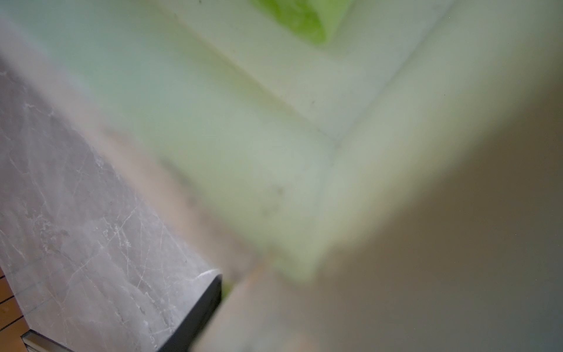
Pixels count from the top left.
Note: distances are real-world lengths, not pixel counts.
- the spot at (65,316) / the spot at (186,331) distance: 31.2 centimetres
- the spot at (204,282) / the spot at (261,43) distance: 14.0 centimetres
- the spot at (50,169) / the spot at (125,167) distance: 9.8 centimetres
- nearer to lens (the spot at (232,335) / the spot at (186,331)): the spot at (186,331)
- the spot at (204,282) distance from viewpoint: 13.7 centimetres
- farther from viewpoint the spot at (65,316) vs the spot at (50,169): the spot at (65,316)
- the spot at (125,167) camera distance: 13.7 centimetres
